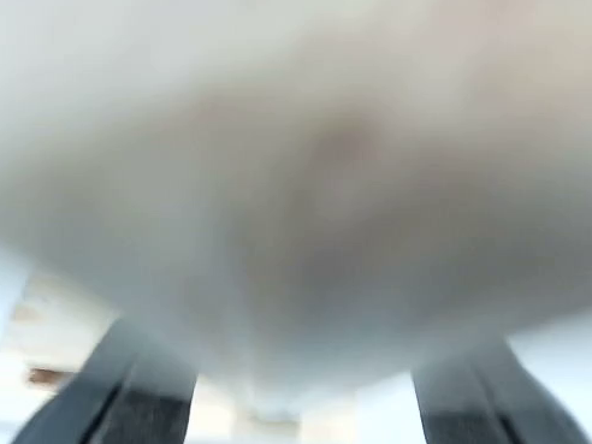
The distance from the camera to the spot at pixel (99, 430) is 53 mm.
The depth of the spot at pixel (543, 404) is 58 mm.
From the viewpoint of this photo, the spot at pixel (572, 425) is 56 mm away.
The spot at pixel (485, 419) is at a depth of 58 mm.
The z-distance from the camera to the spot at pixel (498, 391) is 59 mm.
